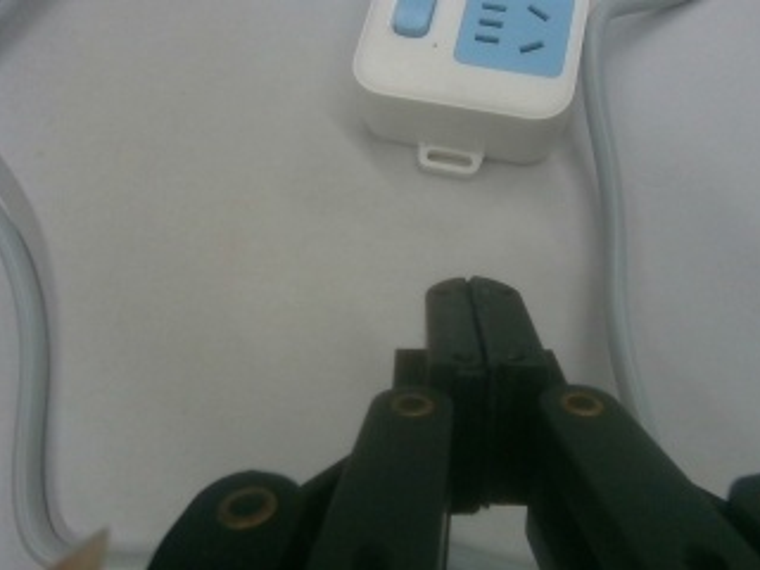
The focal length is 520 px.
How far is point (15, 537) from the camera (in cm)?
15.6
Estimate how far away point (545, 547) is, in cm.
7.1
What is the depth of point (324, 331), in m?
0.169
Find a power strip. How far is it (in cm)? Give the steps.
Position in the image: (466, 65)
Edge pixels: (359, 87), (573, 87)
Size in the image = 573 - 359 = 214 px
Actual size ≈ 6.6 cm
Distance from the camera = focal length · actual size / size in the image = 520 · 6.6 / 214 = 16.0 cm
